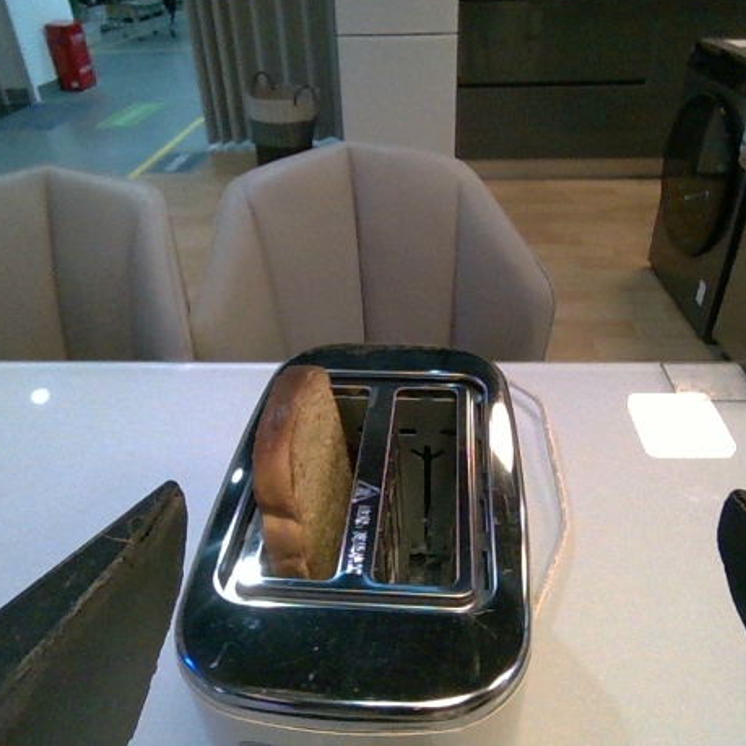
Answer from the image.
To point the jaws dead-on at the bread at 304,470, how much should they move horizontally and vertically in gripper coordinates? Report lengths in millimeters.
Left by 53 millimeters, down by 129 millimeters.

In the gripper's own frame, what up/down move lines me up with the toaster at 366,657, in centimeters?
Down by 16 centimeters.

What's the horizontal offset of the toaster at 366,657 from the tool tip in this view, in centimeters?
Left by 2 centimeters.

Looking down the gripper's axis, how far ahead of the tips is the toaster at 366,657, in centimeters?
~8 centimeters.

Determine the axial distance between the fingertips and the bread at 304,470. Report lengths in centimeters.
~17 centimeters.

